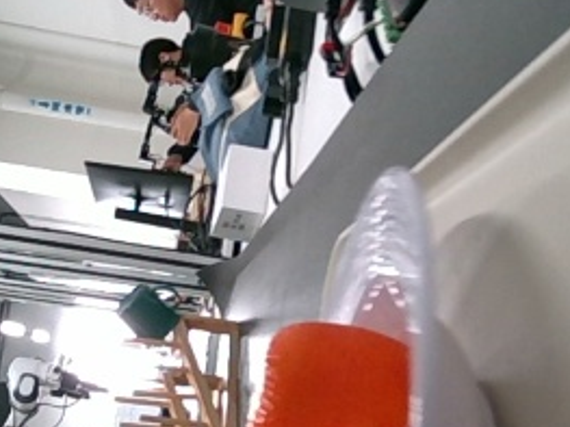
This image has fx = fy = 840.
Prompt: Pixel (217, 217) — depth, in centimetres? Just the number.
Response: 122.0

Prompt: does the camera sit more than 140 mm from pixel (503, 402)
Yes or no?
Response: yes

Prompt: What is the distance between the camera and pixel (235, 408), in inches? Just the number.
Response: 41.0

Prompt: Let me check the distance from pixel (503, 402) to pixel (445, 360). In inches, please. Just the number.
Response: 1.5

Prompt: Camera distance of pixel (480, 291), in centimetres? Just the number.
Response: 25.7

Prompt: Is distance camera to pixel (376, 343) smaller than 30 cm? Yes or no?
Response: yes

